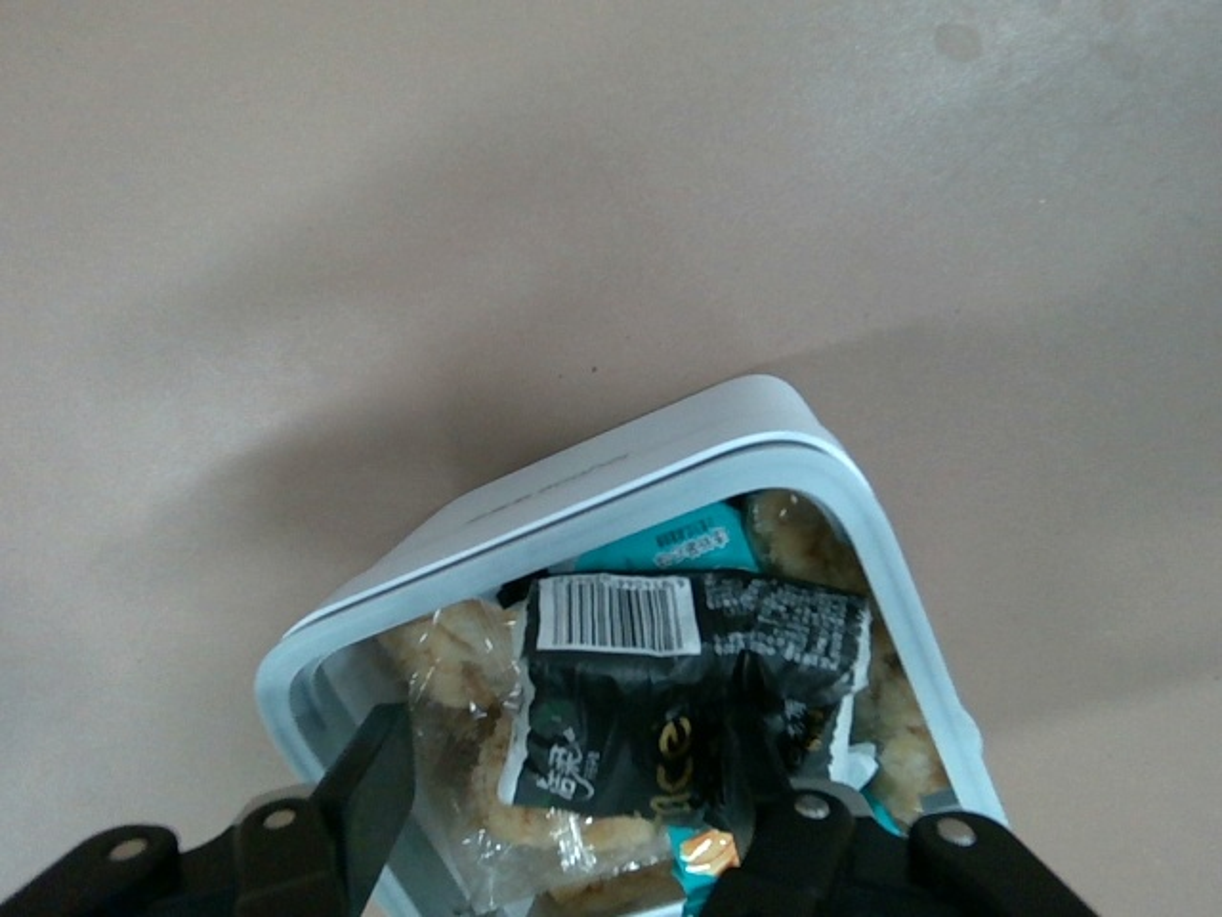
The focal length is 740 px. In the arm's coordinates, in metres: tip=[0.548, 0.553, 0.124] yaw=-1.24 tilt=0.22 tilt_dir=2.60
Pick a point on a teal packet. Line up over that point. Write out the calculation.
Teal packet: at (707, 539)
Going straight down, the gripper lands at: (567, 730)
Gap right in the picture ~ 0.029 m
Gap up in the picture ~ 0.039 m
Picture right, in the arm's axes = (cos(yaw), sin(yaw)) = (cos(-1.24), sin(-1.24)) = (0.325, -0.946)
Picture up, in the arm's axes = (-sin(yaw), cos(yaw)) = (0.946, 0.325)
Move = gap right * picture right + gap up * picture up = 0.029 * (0.325, -0.946) + 0.039 * (0.946, 0.325) = (0.046, -0.015) m
New position = tip + move = (0.548, 0.553) + (0.046, -0.015) = (0.594, 0.538) m
Length of the move = sqrt(0.046**2 + (-0.015)**2) = 0.048 m
Lined up before moving (within 0.02 m)? 0.048 >= 0.02, so no
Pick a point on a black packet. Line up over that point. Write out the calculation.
Black packet: at (638, 663)
Going straight down, the gripper lands at: (567, 730)
Gap right in the picture ~ 0.016 m
Gap up in the picture ~ 0.019 m
Picture right, in the arm's axes = (cos(yaw), sin(yaw)) = (cos(-1.24), sin(-1.24)) = (0.325, -0.946)
Picture up, in the arm's axes = (-sin(yaw), cos(yaw)) = (0.946, 0.325)
Move = gap right * picture right + gap up * picture up = 0.016 * (0.325, -0.946) + 0.019 * (0.946, 0.325) = (0.023, -0.009) m
New position = tip + move = (0.548, 0.553) + (0.023, -0.009) = (0.571, 0.544) m
Length of the move = sqrt(0.023**2 + (-0.009)**2) = 0.025 m
Lined up before moving (within 0.02 m)? 0.025 >= 0.02, so no
